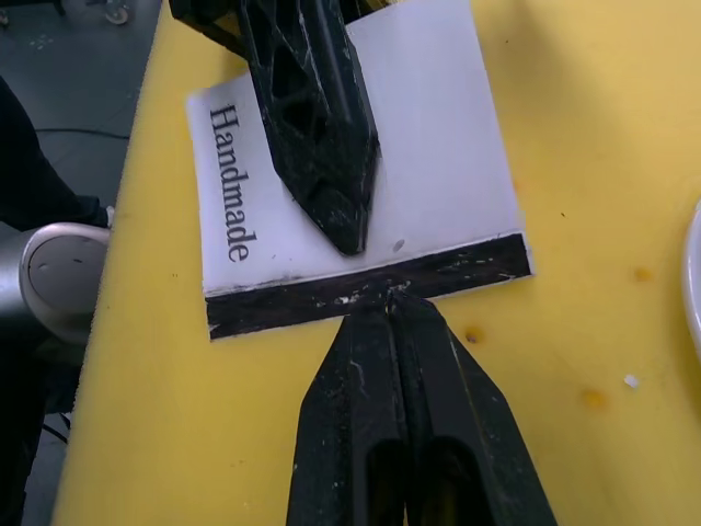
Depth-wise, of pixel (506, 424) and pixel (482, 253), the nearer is pixel (506, 424).
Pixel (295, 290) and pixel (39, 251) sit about 218 millimeters from each other.
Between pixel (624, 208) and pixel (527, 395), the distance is 58 millimeters.
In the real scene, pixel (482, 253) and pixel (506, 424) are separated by 54 millimeters, point to point.
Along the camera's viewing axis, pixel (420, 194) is 111 millimeters out.
